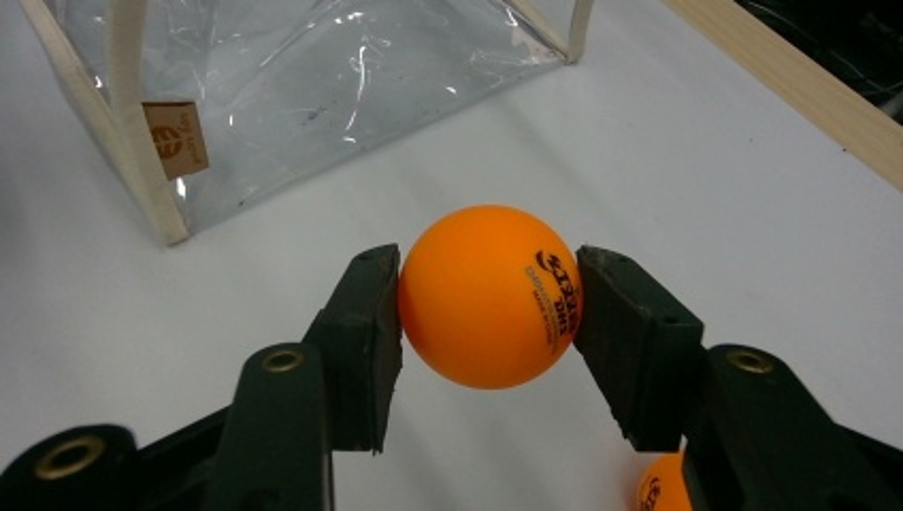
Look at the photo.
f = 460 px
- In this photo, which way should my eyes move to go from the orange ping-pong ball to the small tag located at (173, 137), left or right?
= left
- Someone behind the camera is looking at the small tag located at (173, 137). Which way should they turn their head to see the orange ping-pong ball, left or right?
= right
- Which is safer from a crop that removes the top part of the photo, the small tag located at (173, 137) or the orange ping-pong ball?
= the orange ping-pong ball
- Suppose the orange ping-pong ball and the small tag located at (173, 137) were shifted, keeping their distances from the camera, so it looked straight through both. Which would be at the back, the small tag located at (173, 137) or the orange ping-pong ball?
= the small tag
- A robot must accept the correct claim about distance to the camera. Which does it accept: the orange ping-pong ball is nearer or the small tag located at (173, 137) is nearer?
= the orange ping-pong ball is nearer
